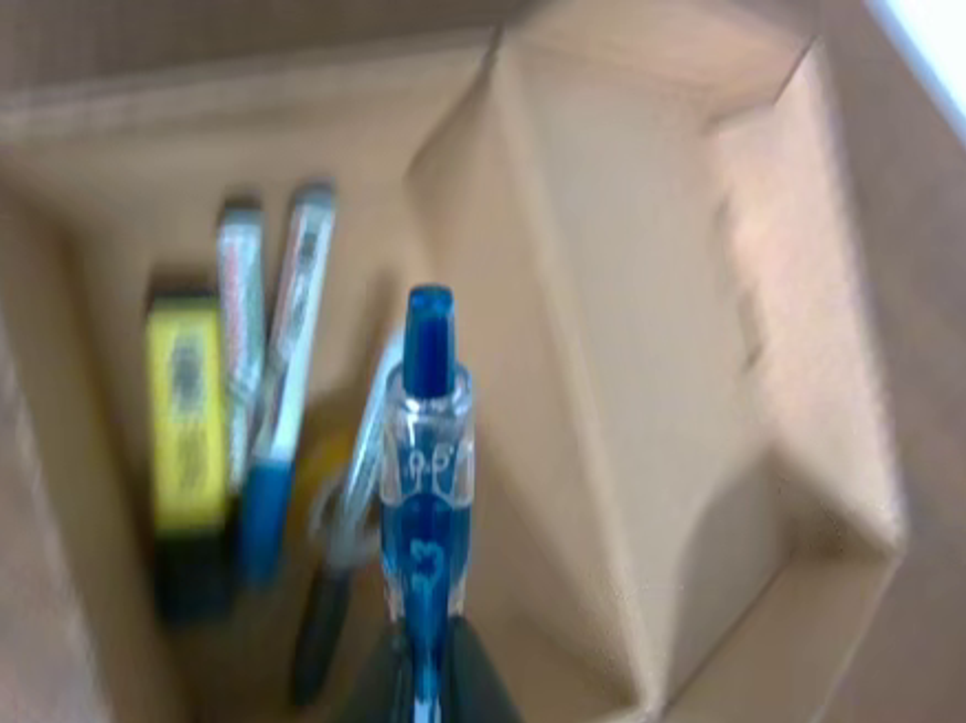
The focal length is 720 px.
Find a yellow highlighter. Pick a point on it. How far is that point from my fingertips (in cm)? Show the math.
Where the fingertips would meet: at (428, 656), depth: about 9.5 cm
Yellow highlighter: at (184, 311), depth: about 25.0 cm
Ahead = object depth - fingertip depth = 25.0 - 9.5 = 15.5 cm
Right of the fingertips: about -8.6 cm
Down from the fingertips: about -6.4 cm
Total distance = sqrt(ahead^2 + right^2 + down^2) = sqrt(15.5^2 + (-8.6)^2 + (-6.4)^2) = 18.8 cm
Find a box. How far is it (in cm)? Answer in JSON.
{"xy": [576, 157], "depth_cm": 21.0}
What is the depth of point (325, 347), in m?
0.274
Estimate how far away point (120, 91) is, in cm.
25.8
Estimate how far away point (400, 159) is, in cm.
26.3
